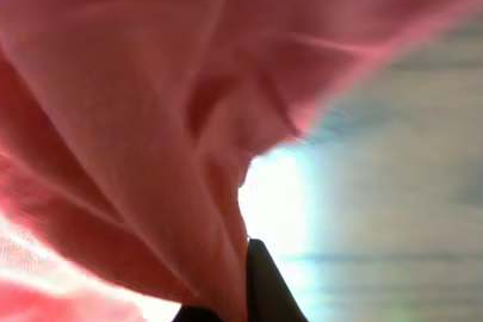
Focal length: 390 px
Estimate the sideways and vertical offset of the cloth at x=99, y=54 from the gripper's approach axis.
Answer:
3.7 cm left / 4.6 cm up.
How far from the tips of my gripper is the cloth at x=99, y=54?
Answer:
6.8 cm.
